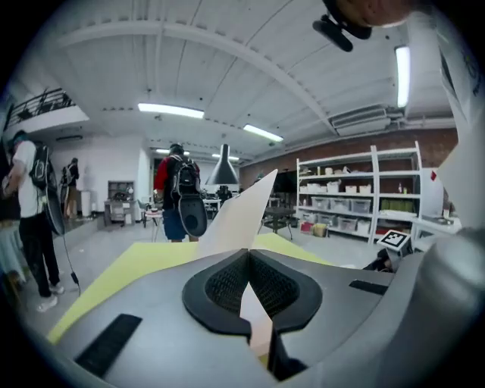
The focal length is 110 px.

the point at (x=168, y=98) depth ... 5.5 ft
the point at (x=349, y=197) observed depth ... 7.3 ft
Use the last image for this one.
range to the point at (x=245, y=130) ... 10.9 ft
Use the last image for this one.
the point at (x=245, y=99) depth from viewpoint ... 6.5 ft
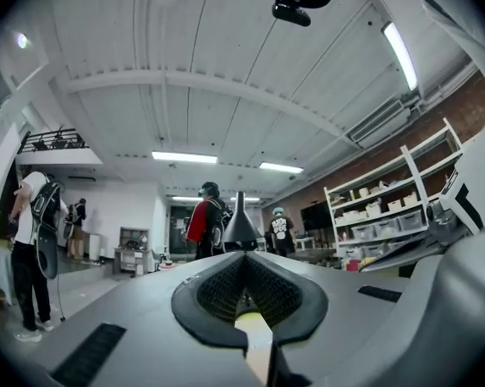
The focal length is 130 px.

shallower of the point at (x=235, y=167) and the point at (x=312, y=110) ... the point at (x=312, y=110)
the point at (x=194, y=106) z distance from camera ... 5.4 ft
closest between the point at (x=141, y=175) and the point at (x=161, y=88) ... the point at (x=161, y=88)
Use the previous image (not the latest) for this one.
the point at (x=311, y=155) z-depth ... 11.6 ft
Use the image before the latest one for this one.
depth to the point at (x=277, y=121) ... 9.0 ft
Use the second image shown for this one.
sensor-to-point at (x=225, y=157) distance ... 10.0 ft
